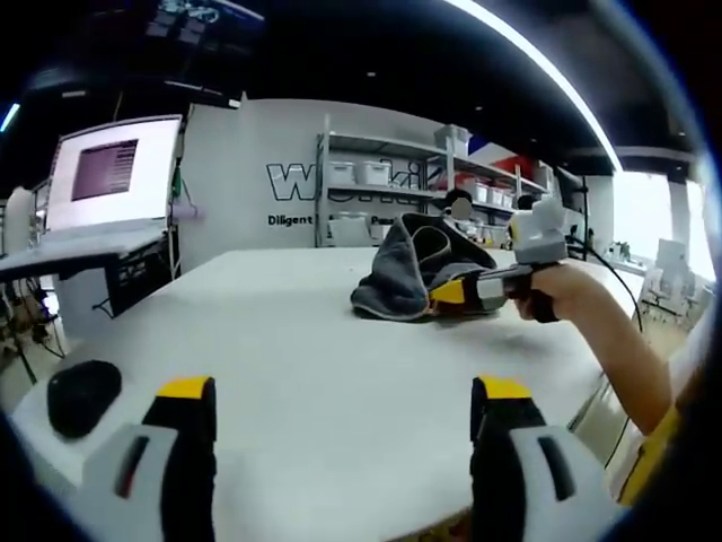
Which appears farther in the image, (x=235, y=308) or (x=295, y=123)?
(x=295, y=123)

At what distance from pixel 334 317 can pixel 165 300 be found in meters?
0.423

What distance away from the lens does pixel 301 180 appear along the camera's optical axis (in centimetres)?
311.8

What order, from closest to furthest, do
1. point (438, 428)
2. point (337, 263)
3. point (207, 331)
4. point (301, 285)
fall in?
point (438, 428) < point (207, 331) < point (301, 285) < point (337, 263)

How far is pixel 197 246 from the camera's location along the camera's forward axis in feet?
8.751

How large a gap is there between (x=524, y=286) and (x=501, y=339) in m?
0.086

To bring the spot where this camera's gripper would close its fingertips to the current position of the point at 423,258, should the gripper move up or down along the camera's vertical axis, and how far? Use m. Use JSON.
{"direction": "up", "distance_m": 0.081}

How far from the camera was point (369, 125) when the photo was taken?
3.236 meters

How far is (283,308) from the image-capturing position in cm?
43.4

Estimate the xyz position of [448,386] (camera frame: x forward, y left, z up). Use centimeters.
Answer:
(21.0, -9.2, -11.5)

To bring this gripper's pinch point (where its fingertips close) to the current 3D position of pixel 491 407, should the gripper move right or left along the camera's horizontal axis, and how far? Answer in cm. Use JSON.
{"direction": "right", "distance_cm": 5.7}

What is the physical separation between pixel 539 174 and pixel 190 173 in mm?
6784

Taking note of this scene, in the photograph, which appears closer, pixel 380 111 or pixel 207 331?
pixel 207 331

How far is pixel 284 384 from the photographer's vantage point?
220mm

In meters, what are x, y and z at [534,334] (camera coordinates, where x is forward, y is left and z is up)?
(0.296, -0.283, -0.099)

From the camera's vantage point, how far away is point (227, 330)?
0.331m

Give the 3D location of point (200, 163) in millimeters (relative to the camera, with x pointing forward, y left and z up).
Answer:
(2486, 2157, 1499)

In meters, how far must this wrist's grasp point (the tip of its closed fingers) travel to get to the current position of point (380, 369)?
0.140

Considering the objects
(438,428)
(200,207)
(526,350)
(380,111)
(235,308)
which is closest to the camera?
(438,428)

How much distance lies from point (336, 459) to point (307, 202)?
3.361 metres

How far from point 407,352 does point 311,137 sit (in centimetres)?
349.8

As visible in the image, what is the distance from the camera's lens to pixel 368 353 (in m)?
0.283

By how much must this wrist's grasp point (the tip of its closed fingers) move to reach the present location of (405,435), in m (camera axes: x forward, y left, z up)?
(0.030, -0.040, -0.078)

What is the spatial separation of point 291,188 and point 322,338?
3164 mm

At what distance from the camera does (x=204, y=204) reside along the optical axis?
262.9cm

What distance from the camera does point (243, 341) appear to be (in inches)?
11.79

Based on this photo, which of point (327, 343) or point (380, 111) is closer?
point (327, 343)
